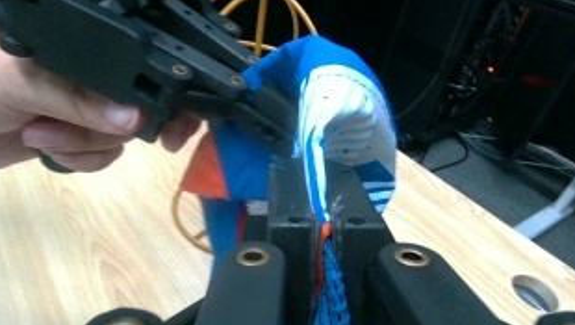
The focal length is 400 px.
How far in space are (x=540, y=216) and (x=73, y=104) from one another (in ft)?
5.93

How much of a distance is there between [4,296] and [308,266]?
1.248 ft

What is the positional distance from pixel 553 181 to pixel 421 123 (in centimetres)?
65.5

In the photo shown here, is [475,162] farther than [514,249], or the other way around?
[475,162]

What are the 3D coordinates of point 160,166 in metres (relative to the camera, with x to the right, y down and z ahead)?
(-0.168, 0.005, 0.526)

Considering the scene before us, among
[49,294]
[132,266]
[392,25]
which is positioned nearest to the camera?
[49,294]

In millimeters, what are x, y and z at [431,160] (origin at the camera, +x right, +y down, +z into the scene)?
(644, -7, 1843)

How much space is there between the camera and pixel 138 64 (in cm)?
13.4

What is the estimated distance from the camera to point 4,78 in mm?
144

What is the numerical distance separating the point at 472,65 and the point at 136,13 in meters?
2.07

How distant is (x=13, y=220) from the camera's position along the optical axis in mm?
410

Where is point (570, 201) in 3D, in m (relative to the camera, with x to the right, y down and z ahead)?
(1.088, 0.151, 1.591)

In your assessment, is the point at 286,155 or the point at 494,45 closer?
the point at 286,155

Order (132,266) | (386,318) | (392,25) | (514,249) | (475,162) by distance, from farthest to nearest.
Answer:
1. (475,162)
2. (392,25)
3. (514,249)
4. (132,266)
5. (386,318)

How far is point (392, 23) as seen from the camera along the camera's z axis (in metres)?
1.47

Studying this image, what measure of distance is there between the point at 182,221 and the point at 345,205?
393 mm

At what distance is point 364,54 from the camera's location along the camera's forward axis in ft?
5.25

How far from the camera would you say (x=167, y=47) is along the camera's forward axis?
0.484ft

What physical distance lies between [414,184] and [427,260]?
551 mm

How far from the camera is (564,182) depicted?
182.6cm

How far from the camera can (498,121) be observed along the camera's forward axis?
1.94 meters

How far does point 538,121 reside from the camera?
1.55m

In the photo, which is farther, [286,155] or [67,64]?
[286,155]
